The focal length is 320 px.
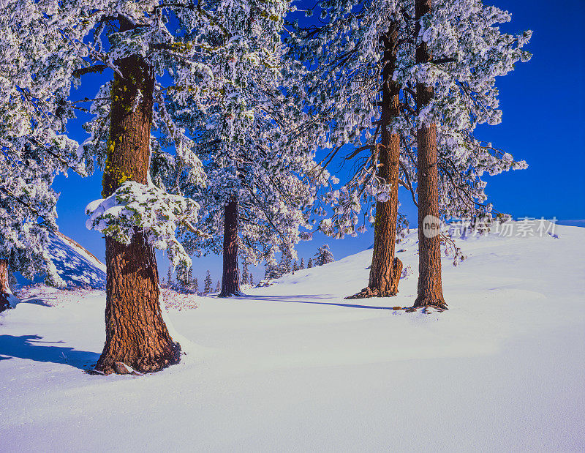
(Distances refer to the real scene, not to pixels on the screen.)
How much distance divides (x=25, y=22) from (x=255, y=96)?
896cm

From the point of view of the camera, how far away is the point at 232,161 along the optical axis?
13961 mm

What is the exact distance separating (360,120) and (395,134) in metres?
1.36

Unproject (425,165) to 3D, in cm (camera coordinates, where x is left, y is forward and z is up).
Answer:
(-312, 753, 145)

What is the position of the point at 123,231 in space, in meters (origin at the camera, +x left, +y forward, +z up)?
(2.05, 3.87, -0.06)

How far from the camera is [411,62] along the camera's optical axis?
283 inches

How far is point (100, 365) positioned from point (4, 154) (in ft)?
26.0

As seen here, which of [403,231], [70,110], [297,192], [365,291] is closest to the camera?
[70,110]

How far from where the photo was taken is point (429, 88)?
7789mm

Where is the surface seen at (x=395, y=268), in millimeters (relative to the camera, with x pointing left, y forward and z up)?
(-3166, 9789, -1298)

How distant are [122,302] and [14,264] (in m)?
8.29

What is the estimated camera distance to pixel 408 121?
28.6 ft

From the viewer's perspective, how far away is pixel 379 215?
9883 millimetres

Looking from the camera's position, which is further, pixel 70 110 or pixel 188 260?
pixel 70 110

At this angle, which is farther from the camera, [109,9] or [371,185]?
[371,185]

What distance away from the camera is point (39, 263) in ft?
32.3

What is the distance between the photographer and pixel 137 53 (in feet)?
13.7

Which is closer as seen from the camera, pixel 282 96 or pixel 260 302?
pixel 260 302

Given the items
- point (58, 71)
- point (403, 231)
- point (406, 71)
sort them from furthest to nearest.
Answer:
point (403, 231) → point (406, 71) → point (58, 71)

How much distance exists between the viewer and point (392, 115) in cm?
1002

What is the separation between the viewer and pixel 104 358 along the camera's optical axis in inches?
165

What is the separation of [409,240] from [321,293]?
15.3 metres

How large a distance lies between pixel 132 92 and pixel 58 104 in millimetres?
2026
